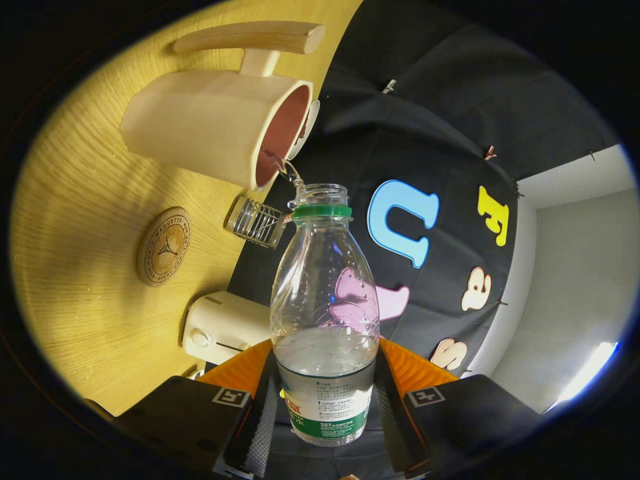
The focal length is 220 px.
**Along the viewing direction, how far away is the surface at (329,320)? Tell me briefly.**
Roughly 9.3 cm from the viewpoint.

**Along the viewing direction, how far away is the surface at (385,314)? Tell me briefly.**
I'd estimate 71.7 cm.

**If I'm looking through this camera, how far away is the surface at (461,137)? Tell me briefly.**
Approximately 90.0 cm.

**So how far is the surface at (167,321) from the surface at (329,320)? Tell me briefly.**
They're about 26.2 cm apart.

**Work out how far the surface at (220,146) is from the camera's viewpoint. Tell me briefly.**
6.9 cm, roughly.

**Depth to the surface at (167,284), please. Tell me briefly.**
Approximately 21.9 cm.

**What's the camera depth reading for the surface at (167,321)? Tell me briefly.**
It's about 22.3 cm away.

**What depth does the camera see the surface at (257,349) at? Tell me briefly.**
About 11.4 cm from the camera.

